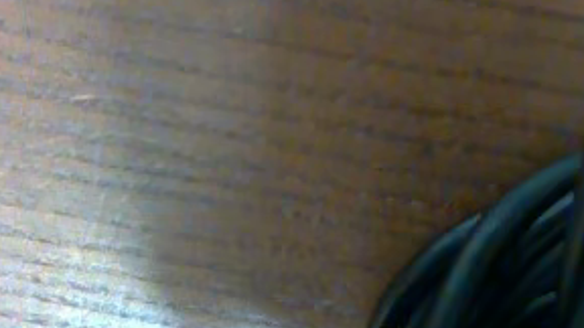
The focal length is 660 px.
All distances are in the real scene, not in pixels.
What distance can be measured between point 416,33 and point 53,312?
7.0cm

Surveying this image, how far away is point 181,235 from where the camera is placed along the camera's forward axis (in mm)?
103

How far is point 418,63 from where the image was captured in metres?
0.093

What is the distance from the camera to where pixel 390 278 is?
3.92 inches

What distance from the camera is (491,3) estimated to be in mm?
90

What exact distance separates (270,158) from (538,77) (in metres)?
0.040

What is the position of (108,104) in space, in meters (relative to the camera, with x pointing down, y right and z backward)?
(-0.008, -0.025, -0.101)

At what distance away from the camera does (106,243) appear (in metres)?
0.105

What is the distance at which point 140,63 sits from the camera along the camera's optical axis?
3.89 inches

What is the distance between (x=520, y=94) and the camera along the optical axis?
3.60 inches

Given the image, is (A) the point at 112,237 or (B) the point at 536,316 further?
(A) the point at 112,237

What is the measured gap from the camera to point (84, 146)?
10.2 centimetres

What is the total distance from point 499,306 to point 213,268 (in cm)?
4.4

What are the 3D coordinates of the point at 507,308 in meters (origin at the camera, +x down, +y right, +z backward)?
(0.020, 0.029, -0.085)

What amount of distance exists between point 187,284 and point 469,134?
4.8cm

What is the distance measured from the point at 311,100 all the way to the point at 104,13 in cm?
3.0

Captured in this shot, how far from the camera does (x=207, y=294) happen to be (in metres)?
0.104

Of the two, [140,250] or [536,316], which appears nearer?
[536,316]

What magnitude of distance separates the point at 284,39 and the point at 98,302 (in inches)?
1.96

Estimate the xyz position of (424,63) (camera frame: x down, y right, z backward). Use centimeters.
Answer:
(-1.4, 1.9, -9.3)
